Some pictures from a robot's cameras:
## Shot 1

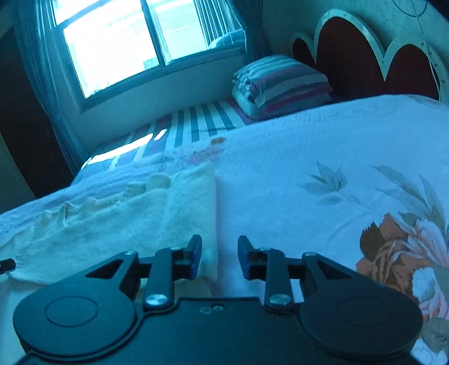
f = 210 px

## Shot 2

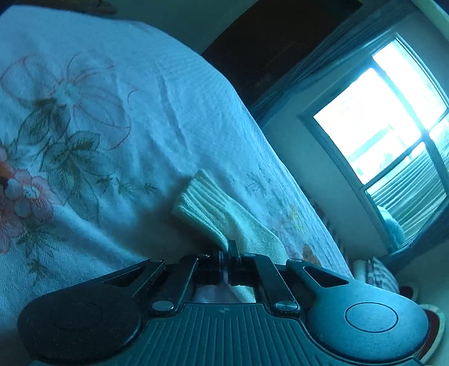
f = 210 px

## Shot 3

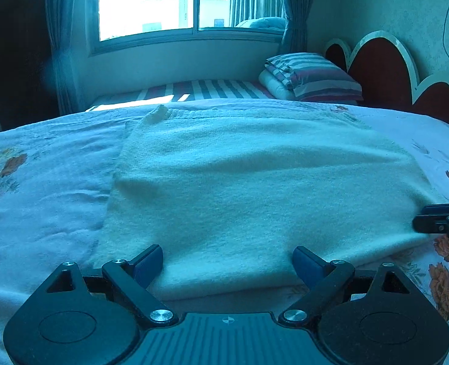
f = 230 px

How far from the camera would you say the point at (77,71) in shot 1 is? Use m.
1.36 meters.
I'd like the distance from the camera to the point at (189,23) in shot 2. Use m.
1.47 meters.
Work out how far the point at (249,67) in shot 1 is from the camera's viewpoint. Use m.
1.27 meters.
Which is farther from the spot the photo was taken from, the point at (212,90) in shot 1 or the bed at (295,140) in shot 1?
The point at (212,90) in shot 1.
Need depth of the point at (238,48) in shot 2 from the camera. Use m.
1.70 meters.
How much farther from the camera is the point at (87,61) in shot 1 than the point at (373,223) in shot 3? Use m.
1.20 meters.
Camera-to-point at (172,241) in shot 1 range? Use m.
0.20 meters.
